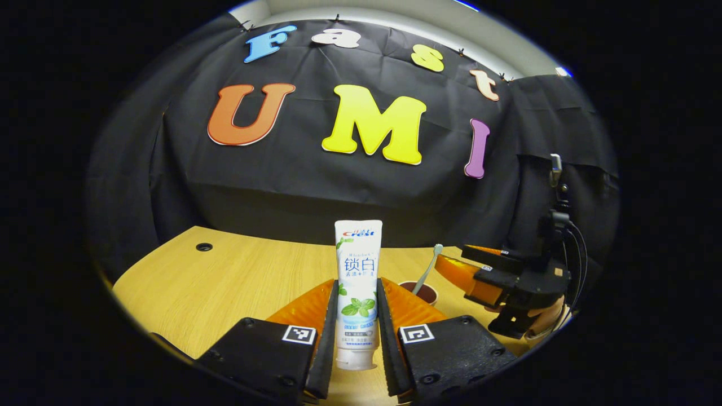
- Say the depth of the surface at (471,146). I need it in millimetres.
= 617
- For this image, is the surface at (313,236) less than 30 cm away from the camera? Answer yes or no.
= No
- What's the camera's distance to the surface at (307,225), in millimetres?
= 553
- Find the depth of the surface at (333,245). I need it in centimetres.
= 59.0
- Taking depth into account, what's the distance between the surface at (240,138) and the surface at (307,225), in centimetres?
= 39.1
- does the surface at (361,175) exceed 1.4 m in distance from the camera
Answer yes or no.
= No
